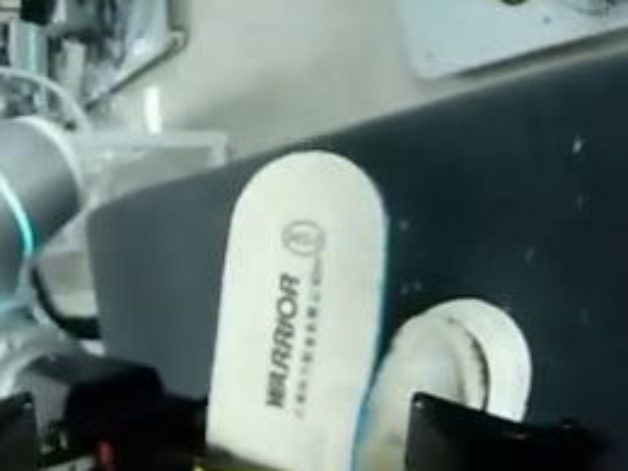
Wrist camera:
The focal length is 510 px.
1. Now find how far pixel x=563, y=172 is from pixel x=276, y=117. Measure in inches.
50.7 inches
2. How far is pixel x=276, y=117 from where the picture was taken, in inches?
58.0 inches
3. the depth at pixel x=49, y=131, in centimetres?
35.0 centimetres
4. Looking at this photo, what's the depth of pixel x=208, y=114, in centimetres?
171.7 centimetres
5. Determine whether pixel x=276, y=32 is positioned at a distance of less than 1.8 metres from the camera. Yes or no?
yes
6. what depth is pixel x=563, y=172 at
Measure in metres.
0.246 metres
